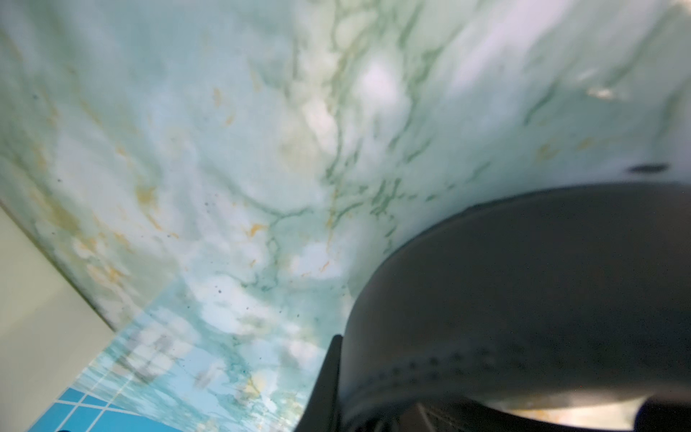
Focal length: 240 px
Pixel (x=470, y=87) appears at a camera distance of 1.9 inches.
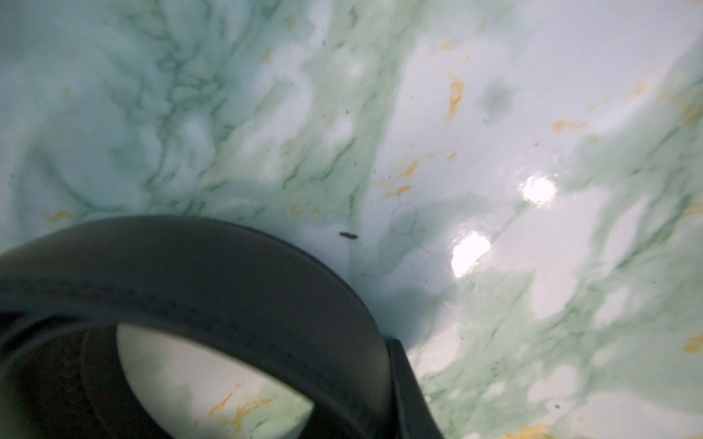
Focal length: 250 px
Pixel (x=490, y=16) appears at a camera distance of 2.6 inches.
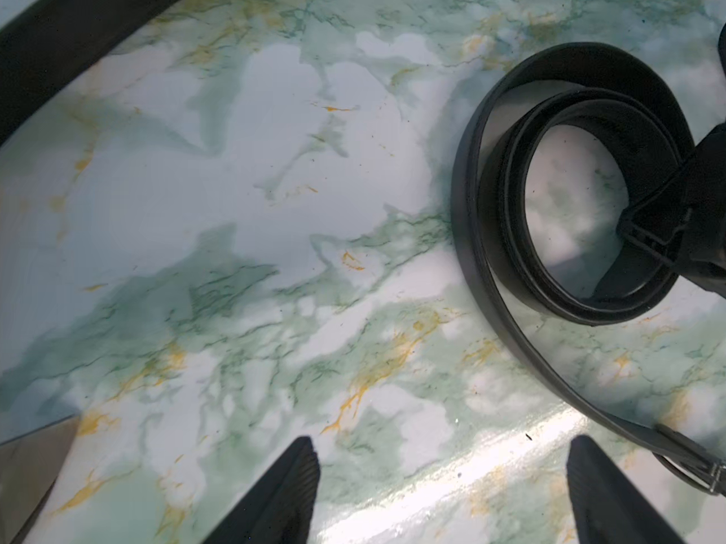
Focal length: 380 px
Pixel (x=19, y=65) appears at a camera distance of 6.6 inches.
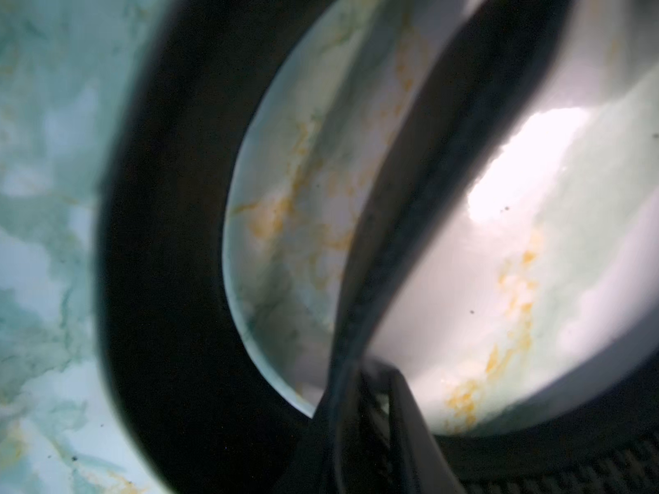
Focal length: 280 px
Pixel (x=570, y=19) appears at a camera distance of 1.7 inches.
